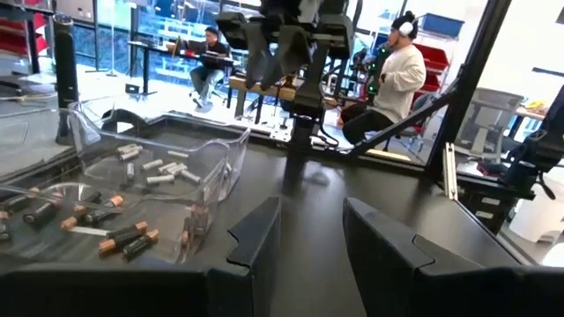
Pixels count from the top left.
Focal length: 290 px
**Going by the picture from the wrist, should the gripper shift up or shift down to point at the black-and-copper battery at (x=4, y=216)? Reply in plain English.**
Seen from the hand camera, aiming at the black-and-copper battery at (x=4, y=216) calls for a shift down.

**if the hand moves 0.09 m straight ahead, does it still fall short of the black-and-copper battery at (x=4, y=216)
Answer yes or no.**
yes

**The gripper needs to line up with the black-and-copper battery at (x=4, y=216); what side-to-side move does that take? Reply in plain English.**
Measured left/right from the fingertips, the black-and-copper battery at (x=4, y=216) sits 0.320 m left.

